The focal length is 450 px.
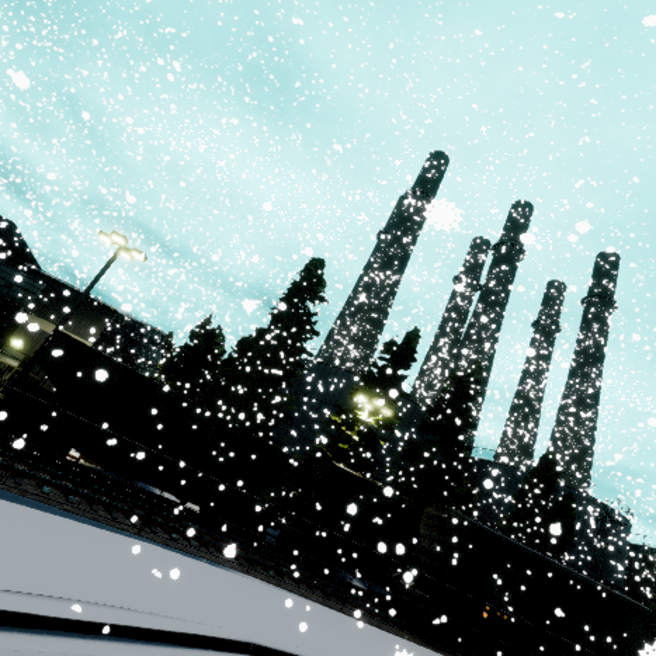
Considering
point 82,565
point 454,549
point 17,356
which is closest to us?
point 82,565

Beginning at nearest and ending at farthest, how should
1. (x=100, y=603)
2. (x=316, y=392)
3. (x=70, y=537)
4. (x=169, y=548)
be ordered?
(x=100, y=603) → (x=70, y=537) → (x=169, y=548) → (x=316, y=392)

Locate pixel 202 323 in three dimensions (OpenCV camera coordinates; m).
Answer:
(-7.85, -0.34, 29.20)

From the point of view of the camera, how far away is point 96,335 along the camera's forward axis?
26165 mm

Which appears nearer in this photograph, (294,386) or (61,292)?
(61,292)

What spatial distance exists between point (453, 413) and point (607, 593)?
14.7m

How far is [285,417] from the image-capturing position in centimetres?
3424

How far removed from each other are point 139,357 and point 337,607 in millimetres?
25532

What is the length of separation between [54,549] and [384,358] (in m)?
24.2

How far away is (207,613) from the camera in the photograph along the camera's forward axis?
29.9 ft

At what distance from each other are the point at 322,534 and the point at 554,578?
12.7 meters

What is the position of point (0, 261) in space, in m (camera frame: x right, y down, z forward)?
(-18.23, -3.78, 26.20)

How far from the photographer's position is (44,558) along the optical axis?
7.96 meters

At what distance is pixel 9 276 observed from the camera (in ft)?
85.9

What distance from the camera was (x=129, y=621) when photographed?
6939 millimetres

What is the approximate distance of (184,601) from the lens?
916cm

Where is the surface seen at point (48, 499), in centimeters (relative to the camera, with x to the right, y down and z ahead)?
(-728, 446, 1255)

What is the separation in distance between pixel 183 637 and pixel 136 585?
1.61m

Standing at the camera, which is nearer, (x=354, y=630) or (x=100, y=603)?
(x=100, y=603)

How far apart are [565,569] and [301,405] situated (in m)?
21.6

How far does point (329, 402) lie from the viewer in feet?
119

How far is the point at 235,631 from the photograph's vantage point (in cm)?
866

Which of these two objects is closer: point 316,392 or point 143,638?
point 143,638
